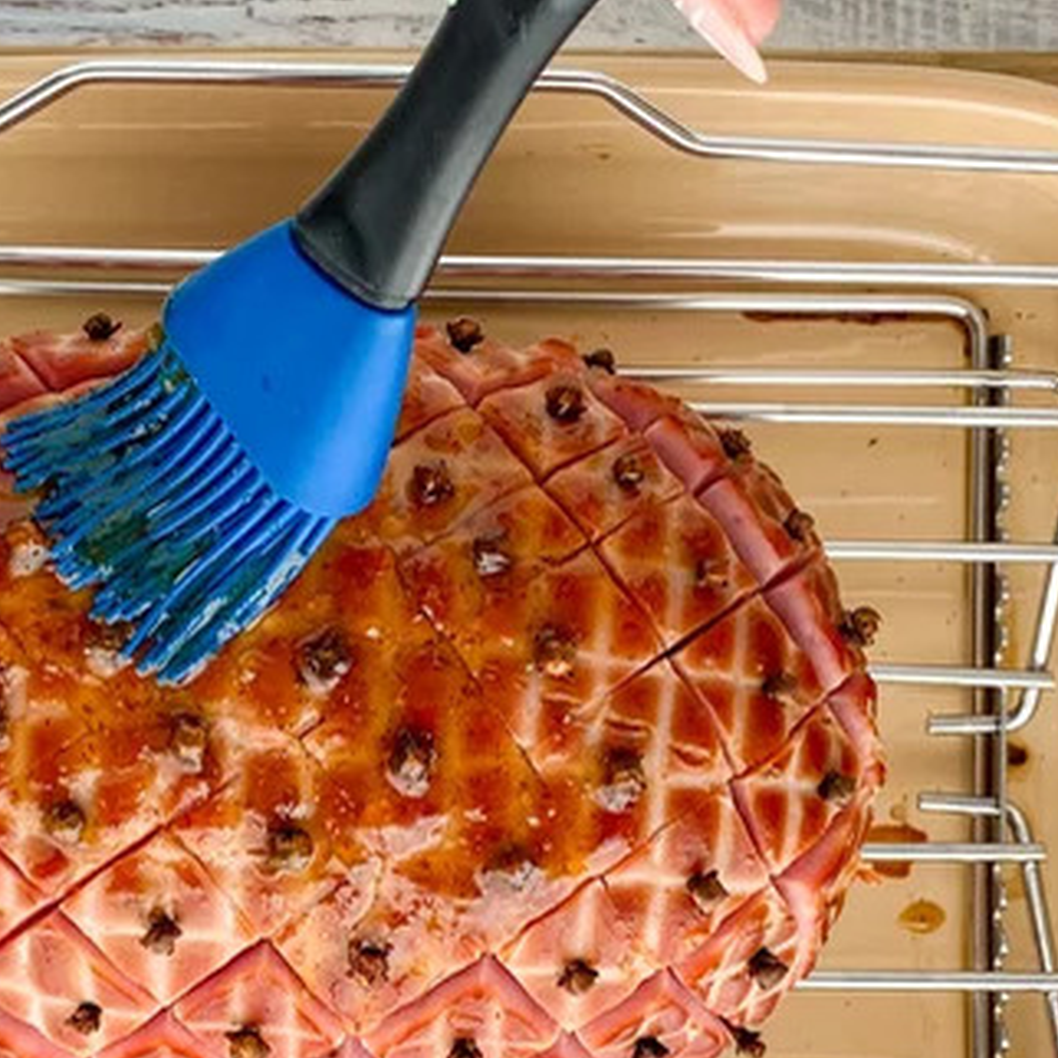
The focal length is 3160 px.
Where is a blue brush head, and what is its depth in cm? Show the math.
Position in the image: (218, 451)
Endpoints: (96, 616), (346, 294)
Span in the image = √((346 − 96)² + (616 − 294)²) = 408 px
Physical span ≈ 7.0 cm
Distance = focal length × physical span / span in the image = 3160 × 7.0 / 408 = 54.2 cm
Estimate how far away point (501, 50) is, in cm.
49.7
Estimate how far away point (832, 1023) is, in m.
0.67
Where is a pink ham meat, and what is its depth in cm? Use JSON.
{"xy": [340, 763], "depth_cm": 55.3}
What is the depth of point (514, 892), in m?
0.55
